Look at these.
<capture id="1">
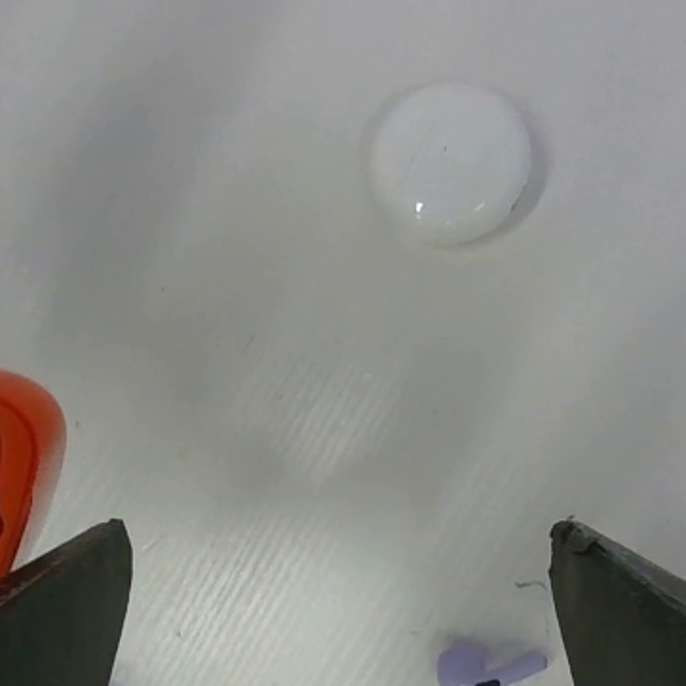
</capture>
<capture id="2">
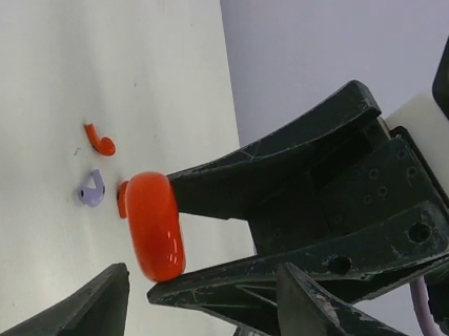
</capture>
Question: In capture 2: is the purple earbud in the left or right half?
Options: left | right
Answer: left

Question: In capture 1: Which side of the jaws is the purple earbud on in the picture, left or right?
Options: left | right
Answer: right

